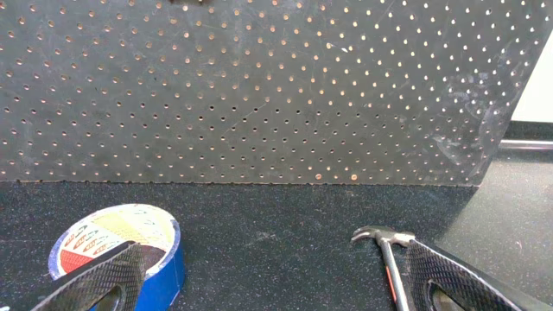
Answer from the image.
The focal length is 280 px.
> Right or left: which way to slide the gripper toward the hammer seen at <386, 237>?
right
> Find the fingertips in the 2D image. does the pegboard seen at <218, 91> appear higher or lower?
higher
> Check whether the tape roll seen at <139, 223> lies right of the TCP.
no
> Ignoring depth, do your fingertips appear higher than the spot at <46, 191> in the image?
no
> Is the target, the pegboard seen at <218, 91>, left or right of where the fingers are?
left
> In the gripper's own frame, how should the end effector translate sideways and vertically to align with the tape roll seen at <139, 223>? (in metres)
left by 0.126 metres; down by 0.100 metres
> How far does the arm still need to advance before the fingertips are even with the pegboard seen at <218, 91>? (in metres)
~0.243 metres
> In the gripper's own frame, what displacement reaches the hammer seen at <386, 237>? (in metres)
right by 0.117 metres; down by 0.145 metres; forward by 0.156 metres
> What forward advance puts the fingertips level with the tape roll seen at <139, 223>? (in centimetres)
~12.3 centimetres
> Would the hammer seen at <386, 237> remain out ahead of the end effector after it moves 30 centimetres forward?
no
